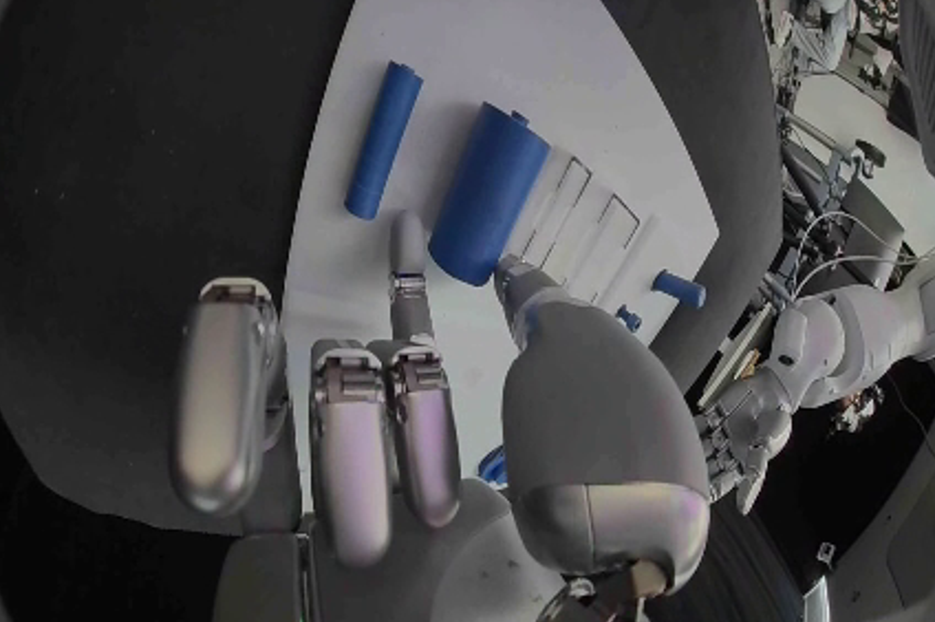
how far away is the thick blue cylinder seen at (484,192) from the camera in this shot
~11.2 centimeters
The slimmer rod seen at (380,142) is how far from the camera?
~10.1 centimeters
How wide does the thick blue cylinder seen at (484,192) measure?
~2.9 centimeters
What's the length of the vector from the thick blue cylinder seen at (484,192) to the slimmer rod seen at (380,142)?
~4.3 centimeters
